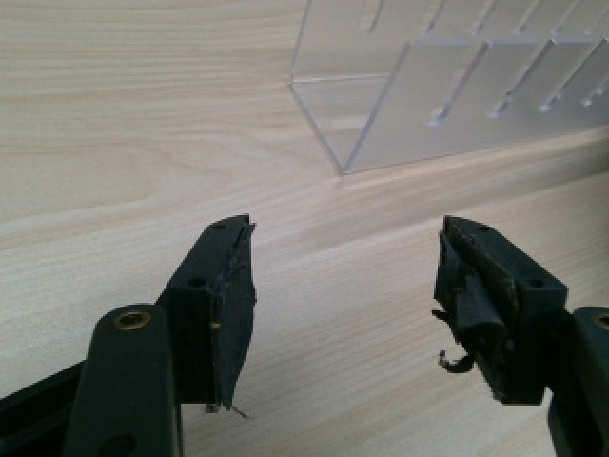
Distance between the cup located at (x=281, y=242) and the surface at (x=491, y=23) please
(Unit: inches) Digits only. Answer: not in frame
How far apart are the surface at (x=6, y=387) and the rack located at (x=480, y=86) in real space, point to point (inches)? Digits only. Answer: 8.0
